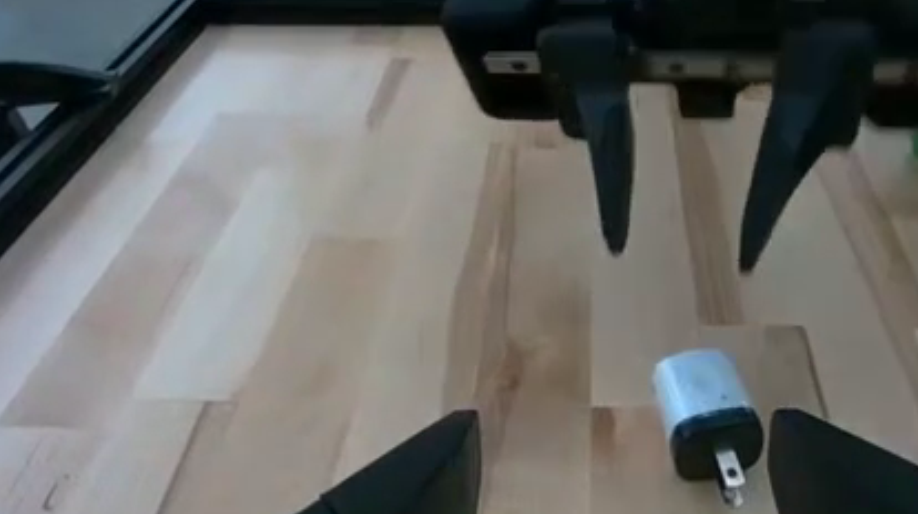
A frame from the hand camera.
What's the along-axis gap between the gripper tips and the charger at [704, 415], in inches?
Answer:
4.2 in
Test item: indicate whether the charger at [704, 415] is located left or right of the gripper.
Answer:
Right
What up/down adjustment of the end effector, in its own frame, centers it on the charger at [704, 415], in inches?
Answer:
Down 2.1 in
